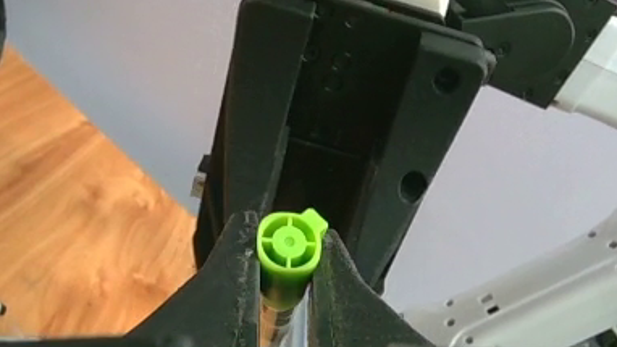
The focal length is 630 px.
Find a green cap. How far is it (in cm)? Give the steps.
Position in the image: (289, 239)
Edges: (259, 257), (320, 257)
Size in the image = 320 − 259 = 61 px
Actual size ≈ 1.1 cm
Depth = focal length × actual size ÷ size in the image = 630 × 1.1 ÷ 61 = 11.4 cm
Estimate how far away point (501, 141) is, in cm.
70.5
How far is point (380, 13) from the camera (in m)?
0.18
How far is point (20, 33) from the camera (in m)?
0.68
